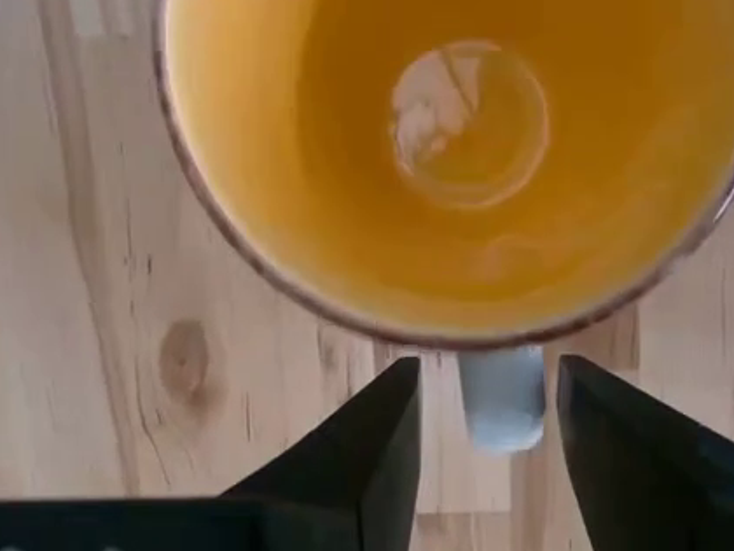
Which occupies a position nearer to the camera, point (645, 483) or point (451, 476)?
point (645, 483)

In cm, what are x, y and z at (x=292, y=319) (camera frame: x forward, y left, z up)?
(19.4, 2.4, -1.5)

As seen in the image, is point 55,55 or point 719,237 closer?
point 719,237

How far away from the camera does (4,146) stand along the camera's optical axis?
20.2cm

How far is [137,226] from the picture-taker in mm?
198

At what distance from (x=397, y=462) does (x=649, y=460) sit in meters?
0.033

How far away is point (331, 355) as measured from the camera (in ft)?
0.636

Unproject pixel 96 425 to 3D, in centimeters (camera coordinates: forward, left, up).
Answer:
(21.3, 9.4, -5.3)

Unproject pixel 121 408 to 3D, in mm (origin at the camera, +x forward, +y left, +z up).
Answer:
(210, 85, -47)

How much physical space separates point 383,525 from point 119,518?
0.041 metres

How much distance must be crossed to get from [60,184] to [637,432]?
0.641ft

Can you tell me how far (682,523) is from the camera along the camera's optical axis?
0.057m

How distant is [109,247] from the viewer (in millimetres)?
201

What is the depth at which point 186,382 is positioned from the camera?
204 millimetres

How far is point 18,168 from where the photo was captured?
0.203m

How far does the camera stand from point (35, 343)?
21.1cm

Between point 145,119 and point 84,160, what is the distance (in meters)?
0.025

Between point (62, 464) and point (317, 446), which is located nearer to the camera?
point (317, 446)

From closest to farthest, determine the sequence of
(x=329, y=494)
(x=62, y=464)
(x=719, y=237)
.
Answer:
(x=329, y=494) < (x=719, y=237) < (x=62, y=464)

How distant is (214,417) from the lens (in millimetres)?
205

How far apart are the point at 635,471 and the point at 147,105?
0.590 feet

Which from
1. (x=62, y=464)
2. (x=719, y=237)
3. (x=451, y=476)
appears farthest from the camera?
(x=62, y=464)
